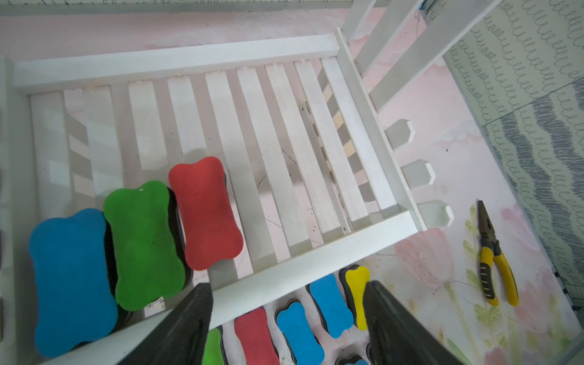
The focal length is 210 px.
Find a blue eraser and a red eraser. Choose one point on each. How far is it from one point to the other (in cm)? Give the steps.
Blue eraser: pixel (307, 350), depth ≈ 24.9 cm
Red eraser: pixel (213, 237), depth ≈ 13.8 cm
Gap across the image ≈ 17.5 cm
Depth gap = 24.9 - 13.8 = 11.1 cm
Straight-line distance = √(gap across the image² + depth gap²) = √(17.5² + 11.1²) = 20.7 cm
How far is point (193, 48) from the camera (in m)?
0.183
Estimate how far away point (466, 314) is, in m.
0.328
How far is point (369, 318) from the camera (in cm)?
9.2
